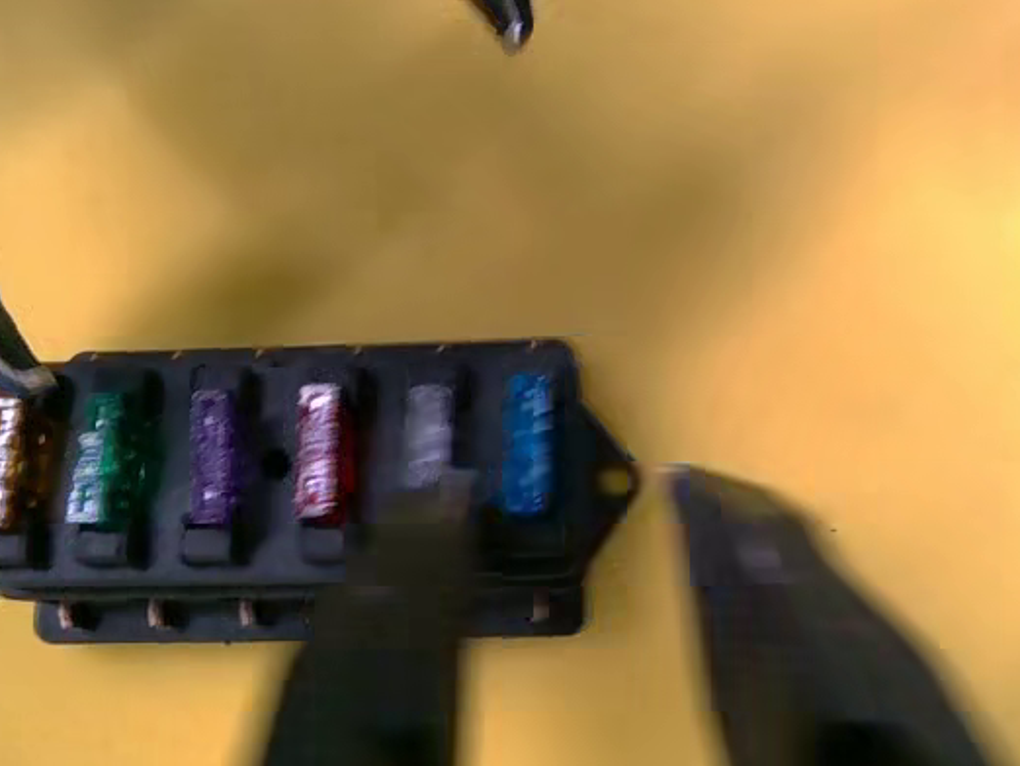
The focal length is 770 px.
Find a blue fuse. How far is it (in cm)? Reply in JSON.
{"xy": [526, 493], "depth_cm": 11.3}
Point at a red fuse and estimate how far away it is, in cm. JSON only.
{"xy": [327, 460], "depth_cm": 11.4}
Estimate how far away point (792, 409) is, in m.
0.14
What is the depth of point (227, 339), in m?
0.15
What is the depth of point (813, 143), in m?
0.15
